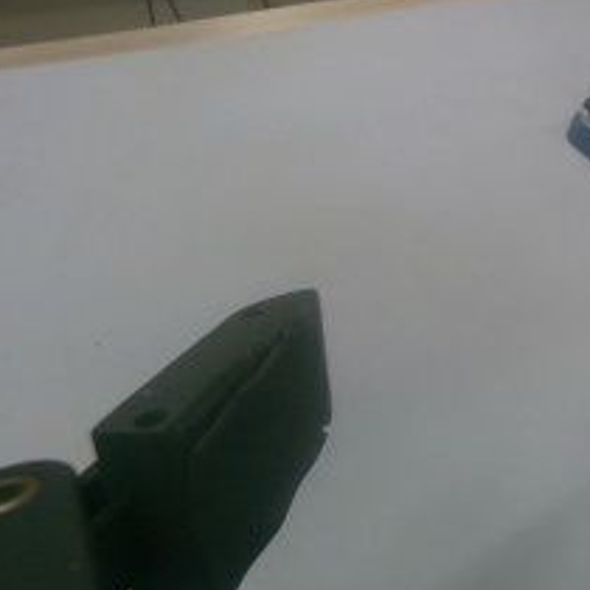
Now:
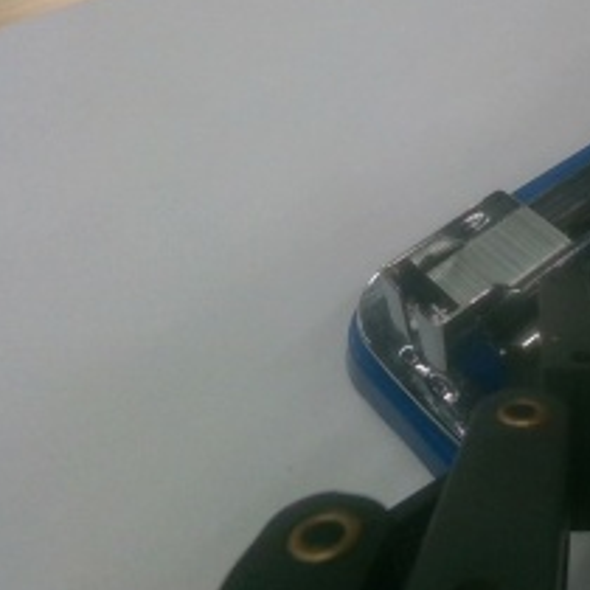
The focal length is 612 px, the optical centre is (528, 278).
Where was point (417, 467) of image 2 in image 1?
out of view
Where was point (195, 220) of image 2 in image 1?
[496, 86]
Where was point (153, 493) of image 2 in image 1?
[487, 155]
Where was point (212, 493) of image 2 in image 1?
[511, 159]
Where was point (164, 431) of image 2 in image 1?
[489, 141]
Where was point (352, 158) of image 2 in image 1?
[569, 78]
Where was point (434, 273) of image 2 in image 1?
out of view
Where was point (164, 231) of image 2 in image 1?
[482, 88]
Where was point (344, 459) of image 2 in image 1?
[564, 160]
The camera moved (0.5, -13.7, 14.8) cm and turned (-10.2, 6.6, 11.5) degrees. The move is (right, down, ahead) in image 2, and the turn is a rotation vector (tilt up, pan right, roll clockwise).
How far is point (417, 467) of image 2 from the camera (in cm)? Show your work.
Match in image 1: out of view, so can't triangulate
Estimated depth ≈ 11.7 cm
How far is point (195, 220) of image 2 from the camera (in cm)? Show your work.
Match in image 1: (496, 86)
Lens distortion: small
Without the rotation = (496, 86) rotated by (10.2, -6.6, -11.5) degrees = (367, -27)
Parallax in y = -27 − 220 = -247 px
Pixels from centre = -27 − 278 = -305 px
Depth = (focal length × move down − pixels from centre × move ahead) / parallax = (612 × (-13.7) − (-305) × 14.8) / (-247) = (-8384.4 − (-4514)) / (-247) = -3870.4 / (-247) = 15.7 cm
